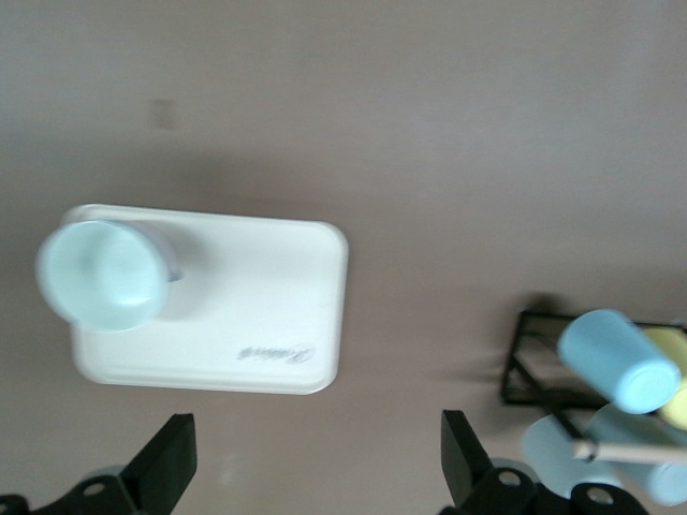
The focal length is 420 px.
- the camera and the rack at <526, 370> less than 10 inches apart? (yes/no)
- no
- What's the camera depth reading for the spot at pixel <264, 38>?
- 16.5 inches
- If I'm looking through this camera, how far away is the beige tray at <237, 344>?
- 20.1 inches
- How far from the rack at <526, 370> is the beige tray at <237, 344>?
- 13.7 inches
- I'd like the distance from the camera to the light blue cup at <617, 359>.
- 14.6 inches
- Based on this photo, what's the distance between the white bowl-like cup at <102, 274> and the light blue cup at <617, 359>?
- 20.8 inches
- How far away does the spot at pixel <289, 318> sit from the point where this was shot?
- 19.9 inches
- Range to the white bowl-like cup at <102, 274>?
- 18.1 inches
